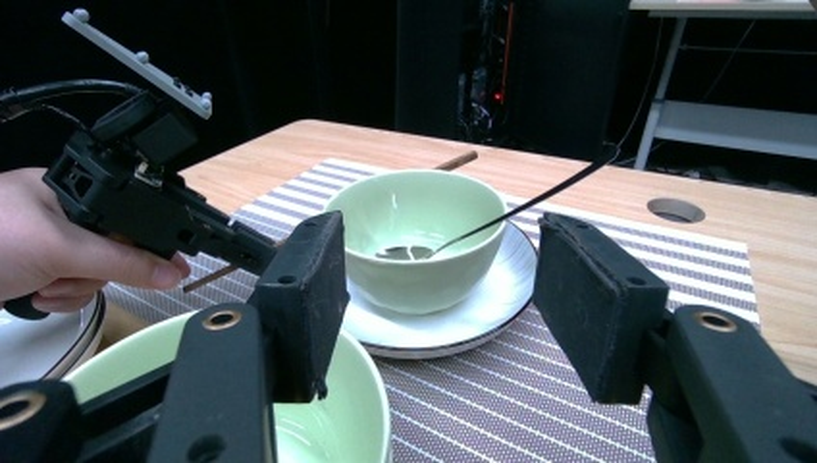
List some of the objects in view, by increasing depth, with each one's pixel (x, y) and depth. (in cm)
1. light green bowl: [351, 425], 17.2 cm
2. striped placemat: [513, 396], 23.6 cm
3. white plate: [52, 346], 27.2 cm
4. white plate: [507, 288], 29.7 cm
5. black spoon: [403, 251], 31.4 cm
6. light green bowl: [430, 209], 32.4 cm

